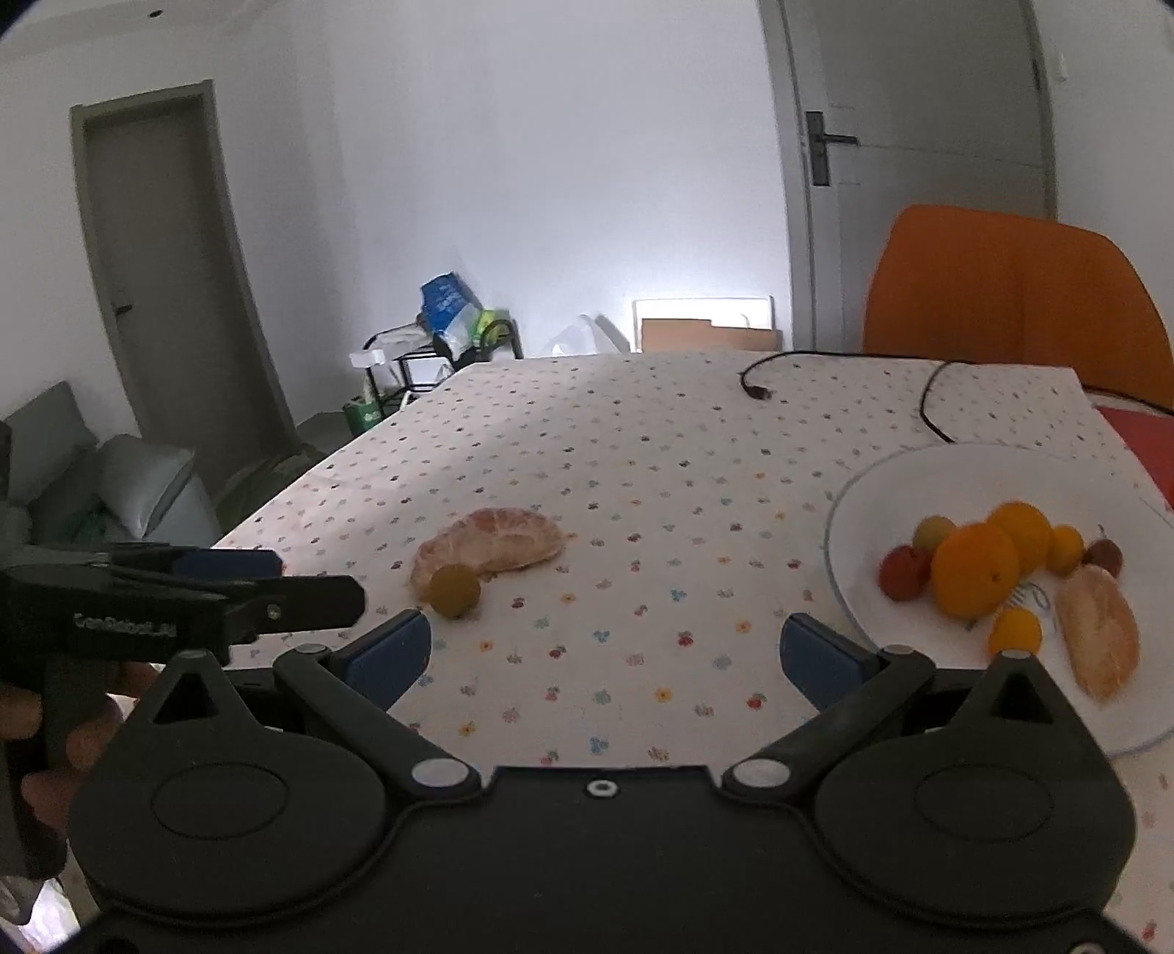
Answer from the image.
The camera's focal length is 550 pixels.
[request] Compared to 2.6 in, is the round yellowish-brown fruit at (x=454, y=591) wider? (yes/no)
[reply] no
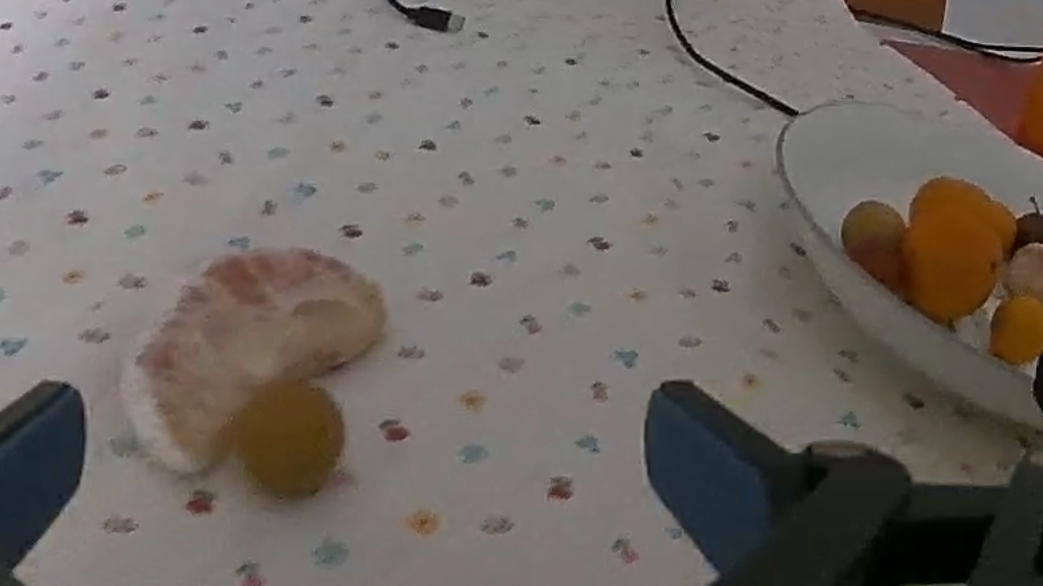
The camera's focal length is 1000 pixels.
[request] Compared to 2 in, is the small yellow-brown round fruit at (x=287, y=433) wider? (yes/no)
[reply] no
